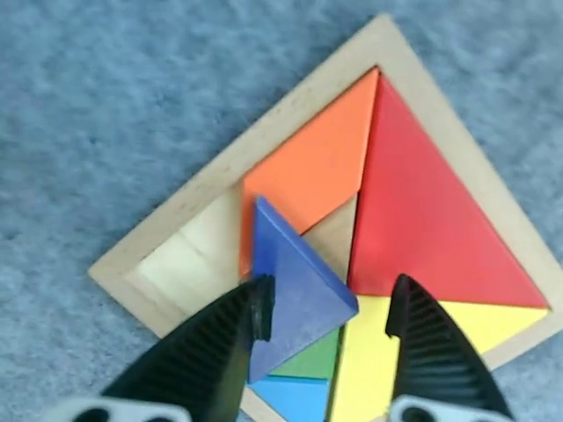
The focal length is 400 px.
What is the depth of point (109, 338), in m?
0.144
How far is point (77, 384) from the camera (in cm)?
15.3
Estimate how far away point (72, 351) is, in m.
0.147
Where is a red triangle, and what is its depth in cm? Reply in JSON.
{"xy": [420, 226], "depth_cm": 11.4}
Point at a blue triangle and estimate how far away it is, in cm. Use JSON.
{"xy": [297, 399], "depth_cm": 14.2}
